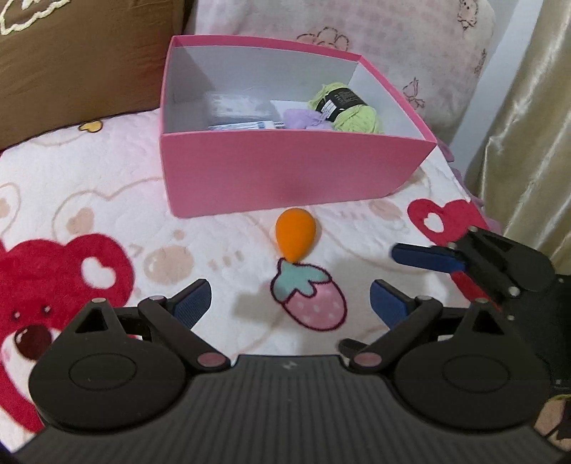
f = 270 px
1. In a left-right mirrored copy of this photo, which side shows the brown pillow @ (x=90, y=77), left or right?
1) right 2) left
1
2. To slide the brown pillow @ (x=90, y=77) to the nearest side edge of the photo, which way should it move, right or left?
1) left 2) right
1
